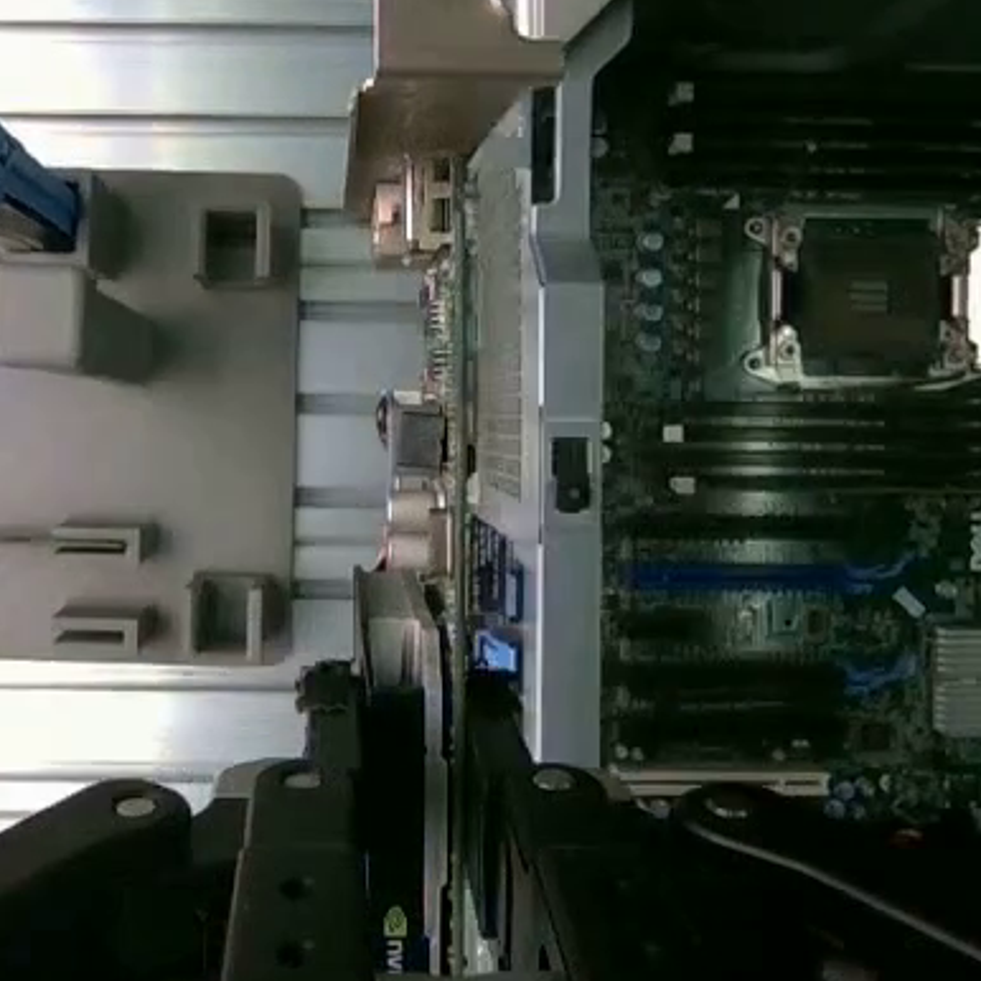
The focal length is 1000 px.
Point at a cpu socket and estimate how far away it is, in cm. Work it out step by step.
Position in the image: (860, 306)
Edge pixels: (761, 298), (964, 298)
Span in the image = 964 − 761 = 203 px
Actual span ≈ 8.4 cm
Depth = focal length × actual span / span in the image = 1000 × 8.4 / 203 = 41.4 cm
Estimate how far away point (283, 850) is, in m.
0.09
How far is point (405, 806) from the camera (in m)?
0.14
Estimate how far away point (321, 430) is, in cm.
43.0
